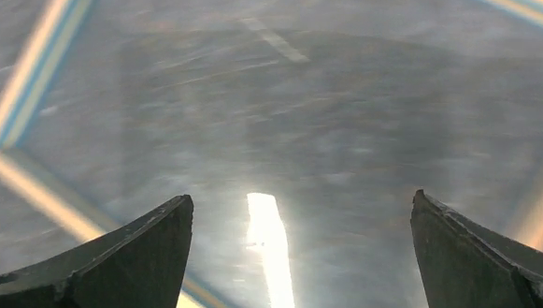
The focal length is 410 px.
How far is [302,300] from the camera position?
307mm

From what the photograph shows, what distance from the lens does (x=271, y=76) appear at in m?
0.33

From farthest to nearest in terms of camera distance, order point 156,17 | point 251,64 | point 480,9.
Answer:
1. point 156,17
2. point 251,64
3. point 480,9

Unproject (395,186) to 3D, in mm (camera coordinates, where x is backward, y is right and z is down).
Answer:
(-292, 92, 24)

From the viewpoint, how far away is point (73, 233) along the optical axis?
14.62 inches

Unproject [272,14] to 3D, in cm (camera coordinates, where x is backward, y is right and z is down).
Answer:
(-32.9, 0.1, -11.3)

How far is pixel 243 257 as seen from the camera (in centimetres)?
32.3

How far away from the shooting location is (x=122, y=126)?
14.28 inches

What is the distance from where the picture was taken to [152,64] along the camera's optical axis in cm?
35.8

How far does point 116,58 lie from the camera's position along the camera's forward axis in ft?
1.21

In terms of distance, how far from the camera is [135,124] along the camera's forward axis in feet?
1.18

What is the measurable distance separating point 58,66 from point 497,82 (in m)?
0.37

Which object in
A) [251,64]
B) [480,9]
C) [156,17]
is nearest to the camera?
[480,9]

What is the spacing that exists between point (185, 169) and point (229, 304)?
0.376ft

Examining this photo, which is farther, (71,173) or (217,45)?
(71,173)

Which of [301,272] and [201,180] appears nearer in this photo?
[301,272]

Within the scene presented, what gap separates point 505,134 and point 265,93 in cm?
18.1

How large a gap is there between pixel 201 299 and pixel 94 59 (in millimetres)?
230

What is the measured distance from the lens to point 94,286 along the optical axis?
0.08 metres

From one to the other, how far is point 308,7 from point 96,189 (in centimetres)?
23.9

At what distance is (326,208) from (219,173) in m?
0.09

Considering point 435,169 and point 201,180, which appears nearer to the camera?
point 435,169

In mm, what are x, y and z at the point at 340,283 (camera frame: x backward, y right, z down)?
(-299, 52, 97)
